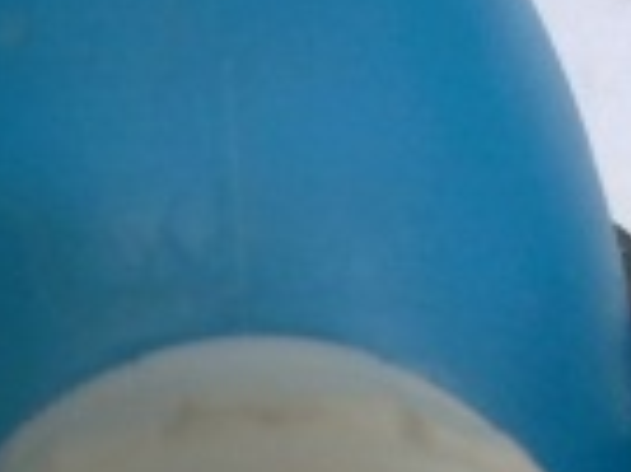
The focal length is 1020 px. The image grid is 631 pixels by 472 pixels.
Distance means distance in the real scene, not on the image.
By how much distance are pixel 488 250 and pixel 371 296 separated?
10 millimetres

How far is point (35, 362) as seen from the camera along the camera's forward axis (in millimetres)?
67

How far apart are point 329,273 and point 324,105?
1.2 centimetres

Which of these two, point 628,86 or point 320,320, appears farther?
point 628,86

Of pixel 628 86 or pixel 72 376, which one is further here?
pixel 628 86

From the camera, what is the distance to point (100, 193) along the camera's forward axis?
7.0 centimetres

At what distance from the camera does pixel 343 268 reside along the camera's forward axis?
0.234 feet

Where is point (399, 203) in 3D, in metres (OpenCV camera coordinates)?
(0.005, -0.002, 0.074)

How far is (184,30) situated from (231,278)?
1.9cm

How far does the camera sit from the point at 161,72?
0.07 m

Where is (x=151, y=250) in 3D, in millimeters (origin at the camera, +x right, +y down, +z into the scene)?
(-11, 1, 69)

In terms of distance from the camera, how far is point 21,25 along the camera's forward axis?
74mm

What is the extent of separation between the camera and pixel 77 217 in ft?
0.23

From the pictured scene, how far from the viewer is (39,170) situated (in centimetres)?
7.0

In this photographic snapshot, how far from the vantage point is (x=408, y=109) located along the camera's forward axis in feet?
0.25

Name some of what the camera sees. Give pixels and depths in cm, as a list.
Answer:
- bottle (226,161): 7.1 cm
